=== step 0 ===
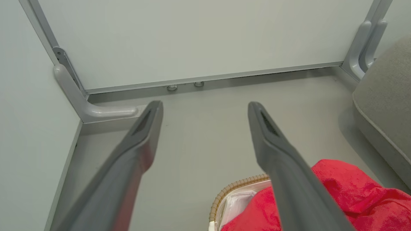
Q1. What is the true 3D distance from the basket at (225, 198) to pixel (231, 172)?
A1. Roughly 0.188m

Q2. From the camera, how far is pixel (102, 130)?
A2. Roughly 0.649m

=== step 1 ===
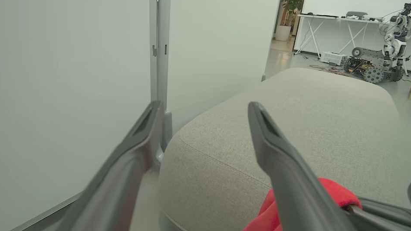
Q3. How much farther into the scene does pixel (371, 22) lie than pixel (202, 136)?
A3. Roughly 2.443m

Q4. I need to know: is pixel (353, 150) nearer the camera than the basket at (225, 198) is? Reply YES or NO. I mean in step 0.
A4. NO

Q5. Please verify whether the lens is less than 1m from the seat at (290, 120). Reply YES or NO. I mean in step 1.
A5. YES

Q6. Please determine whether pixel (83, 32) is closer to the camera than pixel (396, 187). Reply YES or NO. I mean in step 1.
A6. NO

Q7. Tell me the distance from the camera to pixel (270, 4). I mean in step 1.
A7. Roughly 1.241m

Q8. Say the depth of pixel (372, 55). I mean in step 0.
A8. Roughly 0.759m

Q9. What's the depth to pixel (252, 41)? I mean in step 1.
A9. Roughly 1.208m

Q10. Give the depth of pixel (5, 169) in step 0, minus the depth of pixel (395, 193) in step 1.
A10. -0.067m

